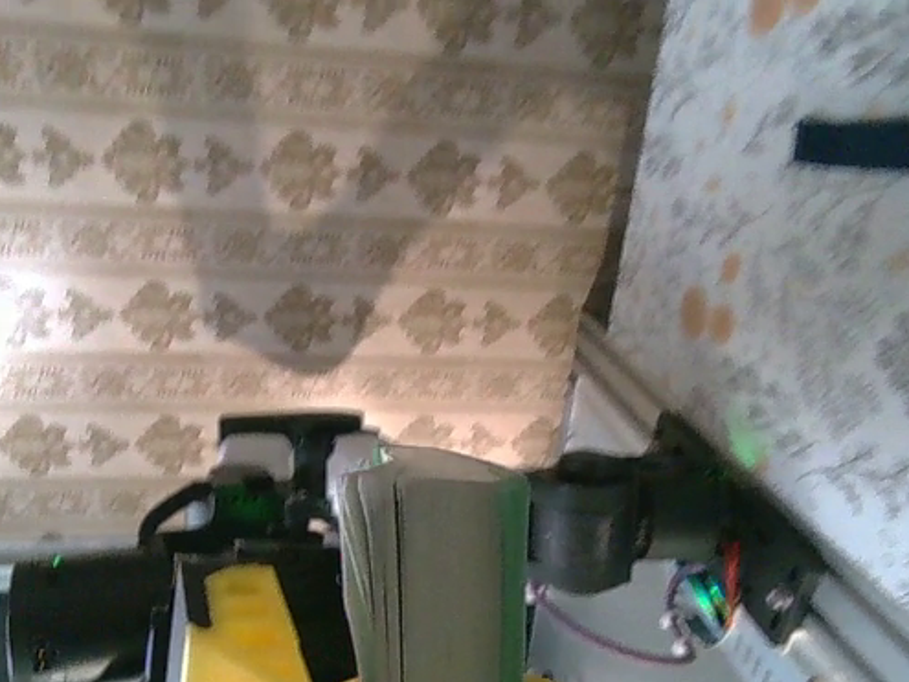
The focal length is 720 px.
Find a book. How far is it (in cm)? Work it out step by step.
Location: (434, 519)
Opposite edges: (359, 661), (522, 661)
Apparent span = 522 - 359 = 163 px
Real span ≈ 1.6 cm
Distance from the camera = focal length × real span / apparent span = 720 × 1.6 / 163 = 7.1 cm
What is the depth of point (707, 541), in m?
0.470
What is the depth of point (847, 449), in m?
0.382
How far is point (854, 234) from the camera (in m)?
0.374
